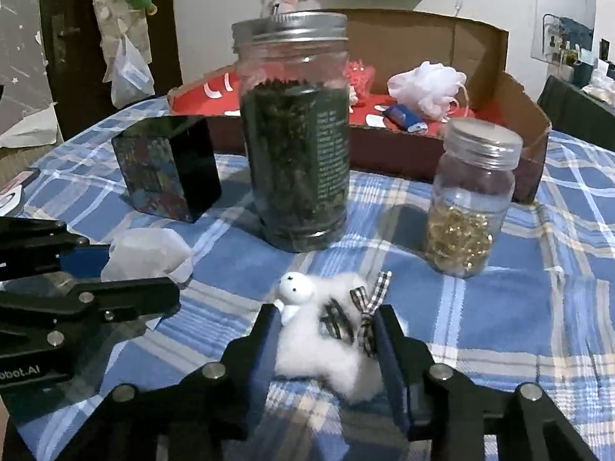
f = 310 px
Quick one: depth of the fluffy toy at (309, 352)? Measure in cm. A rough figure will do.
12 cm
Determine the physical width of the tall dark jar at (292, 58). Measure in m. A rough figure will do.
0.05 m
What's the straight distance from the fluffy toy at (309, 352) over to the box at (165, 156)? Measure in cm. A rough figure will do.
15 cm
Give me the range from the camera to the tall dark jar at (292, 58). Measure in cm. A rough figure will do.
12 cm
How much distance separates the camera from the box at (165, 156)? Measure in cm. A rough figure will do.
17 cm
